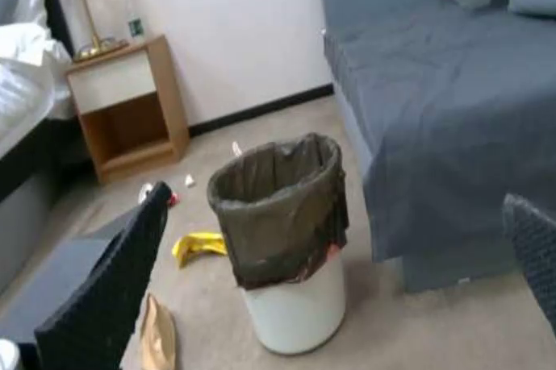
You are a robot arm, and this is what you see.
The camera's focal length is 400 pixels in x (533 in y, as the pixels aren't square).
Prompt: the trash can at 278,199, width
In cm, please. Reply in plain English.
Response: Roughly 20.8 cm.

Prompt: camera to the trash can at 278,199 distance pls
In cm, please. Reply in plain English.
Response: Looks like 61.6 cm.

